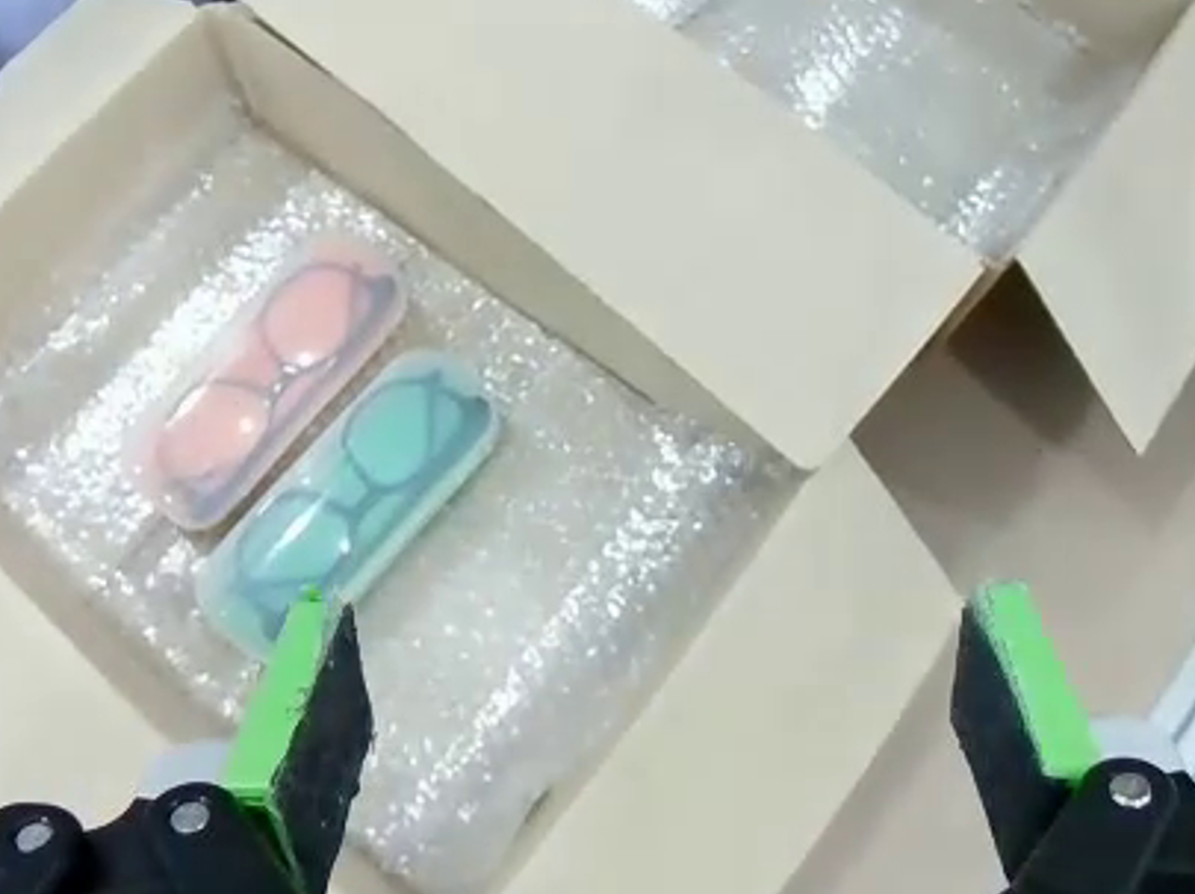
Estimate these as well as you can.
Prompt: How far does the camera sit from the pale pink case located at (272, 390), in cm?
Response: about 50.6 cm

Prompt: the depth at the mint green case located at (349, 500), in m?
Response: about 0.450 m

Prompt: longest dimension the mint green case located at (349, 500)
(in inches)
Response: about 6.4 in

